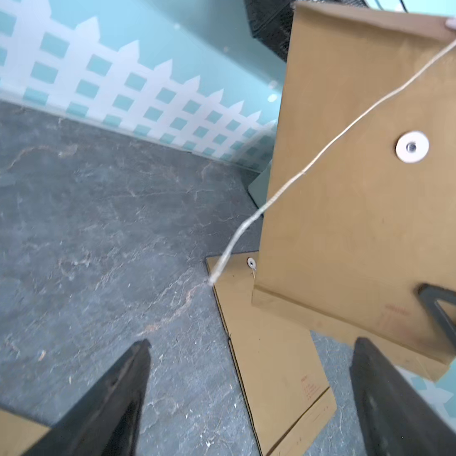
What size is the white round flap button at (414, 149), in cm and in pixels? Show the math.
Physical size: about 2.5 cm
Edge pixels: (401, 136), (423, 158)
Size in pixels = sqrt((423 - 401)^2 + (158 - 136)^2) = 31 px
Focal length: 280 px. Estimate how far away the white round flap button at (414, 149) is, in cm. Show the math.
Depth = focal length * physical size / size in pixels = 280 * 2.5 / 31 = 22.6 cm
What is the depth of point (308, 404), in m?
0.540
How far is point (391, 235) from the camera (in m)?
0.272
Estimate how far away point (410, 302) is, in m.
0.302
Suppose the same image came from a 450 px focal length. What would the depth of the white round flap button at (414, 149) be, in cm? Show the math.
Depth = focal length * physical size / size in pixels = 450 * 2.5 / 31 = 36.3 cm
